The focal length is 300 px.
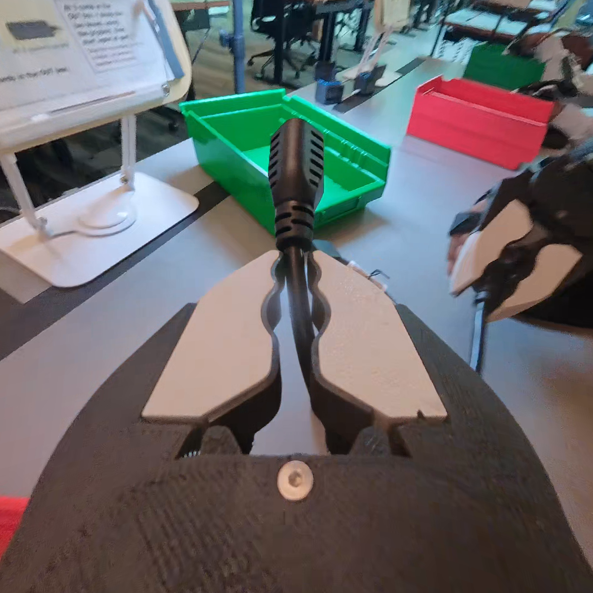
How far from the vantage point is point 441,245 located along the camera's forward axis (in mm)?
466

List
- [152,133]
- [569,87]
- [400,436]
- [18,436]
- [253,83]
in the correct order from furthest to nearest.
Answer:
[253,83] > [152,133] > [569,87] > [18,436] > [400,436]

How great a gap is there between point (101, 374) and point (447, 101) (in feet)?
2.640

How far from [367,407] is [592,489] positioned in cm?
34.9

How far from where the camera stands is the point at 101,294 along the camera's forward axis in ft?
1.136

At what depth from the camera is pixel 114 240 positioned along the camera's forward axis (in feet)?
1.300

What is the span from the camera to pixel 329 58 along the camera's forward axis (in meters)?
3.549

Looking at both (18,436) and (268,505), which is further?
(18,436)

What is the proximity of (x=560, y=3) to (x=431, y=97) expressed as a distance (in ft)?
14.253

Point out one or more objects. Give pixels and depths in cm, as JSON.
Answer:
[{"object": "white document stand", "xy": [95, 227], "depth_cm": 40.0}]

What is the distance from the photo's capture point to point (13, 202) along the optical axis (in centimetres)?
145.5

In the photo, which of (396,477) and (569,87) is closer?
(396,477)

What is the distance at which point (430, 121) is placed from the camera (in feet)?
2.240

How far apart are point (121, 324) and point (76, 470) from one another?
30.8 cm

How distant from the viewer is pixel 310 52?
3.861 m

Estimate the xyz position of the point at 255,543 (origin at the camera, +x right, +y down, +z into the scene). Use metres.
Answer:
(-0.006, 0.035, 0.046)

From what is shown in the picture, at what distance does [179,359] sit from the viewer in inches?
3.05

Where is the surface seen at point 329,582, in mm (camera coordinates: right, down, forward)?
(4, 38, 43)
